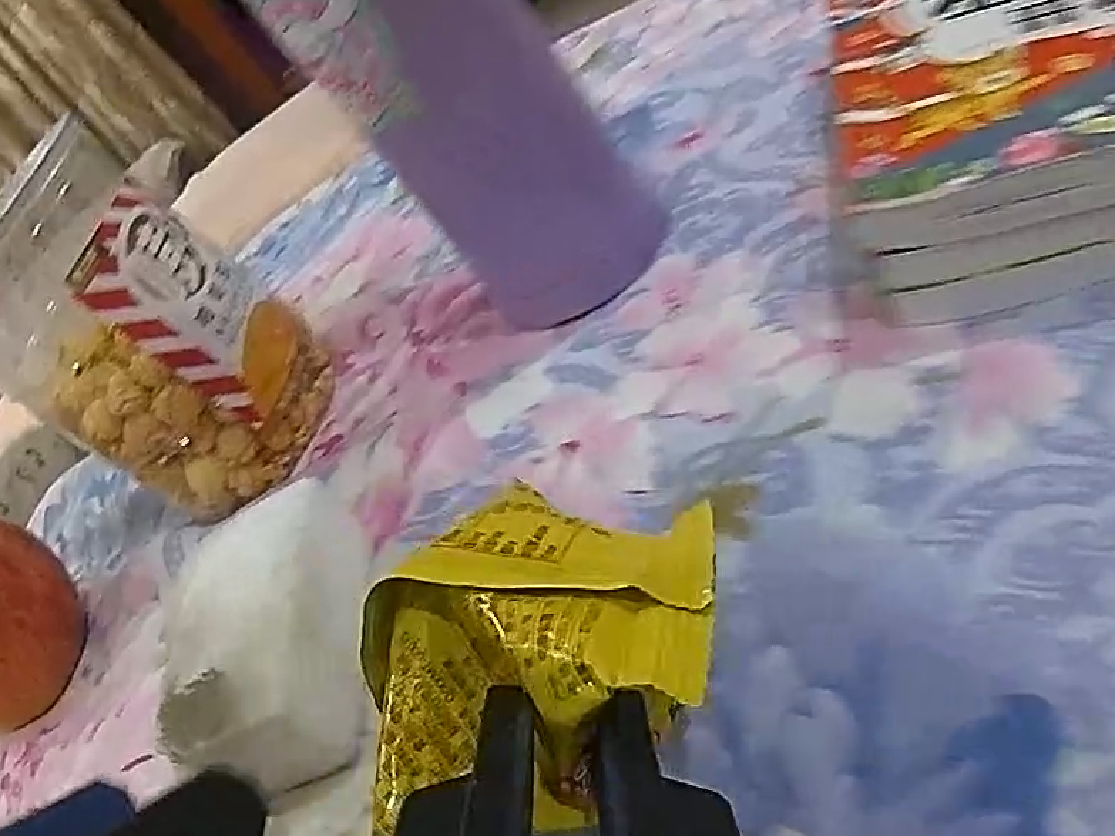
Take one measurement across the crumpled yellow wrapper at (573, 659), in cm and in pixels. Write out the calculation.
Real size ≈ 5.7 cm
Edge pixels: (362, 673), (711, 650)
Size in pixels = sqrt((711 - 362)^2 + (673 - 650)^2) = 350 px
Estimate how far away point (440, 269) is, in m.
0.351
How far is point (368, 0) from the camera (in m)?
0.199
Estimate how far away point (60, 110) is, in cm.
216.1
